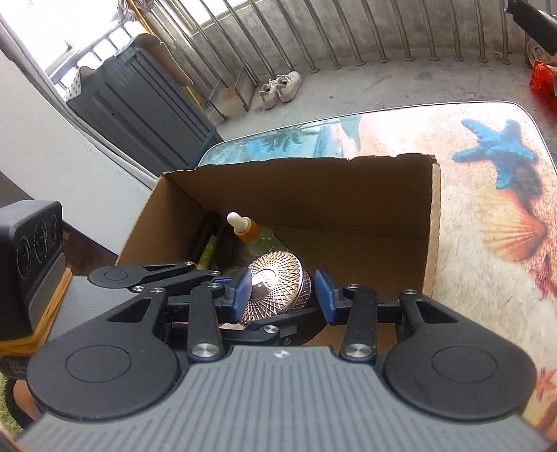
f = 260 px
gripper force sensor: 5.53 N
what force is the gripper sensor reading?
5.53 N
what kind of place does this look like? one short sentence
it looks like a balcony with a concrete floor and metal railings.
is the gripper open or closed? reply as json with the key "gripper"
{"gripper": "open"}
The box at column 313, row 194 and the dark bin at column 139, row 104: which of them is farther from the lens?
My answer is the dark bin.
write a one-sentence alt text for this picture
a black gripper with blue stripes reaches toward a round item with a shiny ribbed lid in a brown box.
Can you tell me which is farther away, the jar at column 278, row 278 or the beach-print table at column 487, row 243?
That's the beach-print table.
